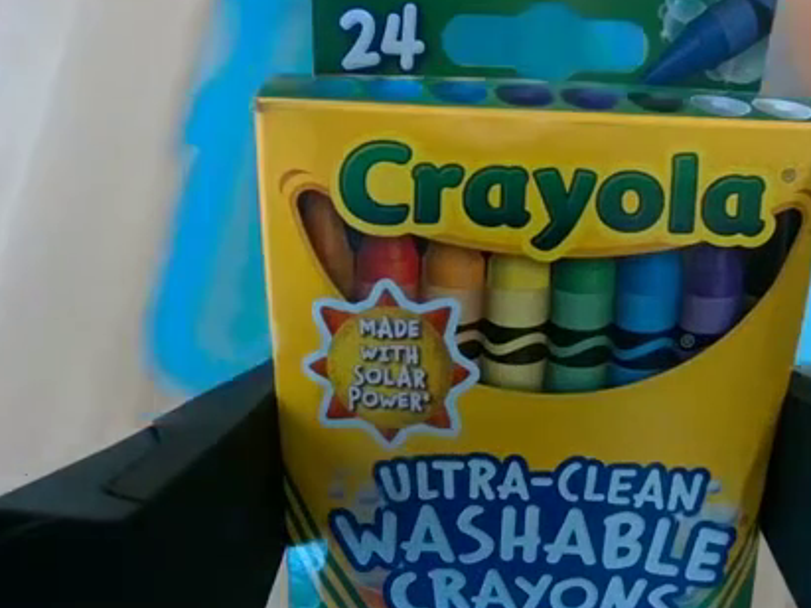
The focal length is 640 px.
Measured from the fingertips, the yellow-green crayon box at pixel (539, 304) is 1.5 inches away.
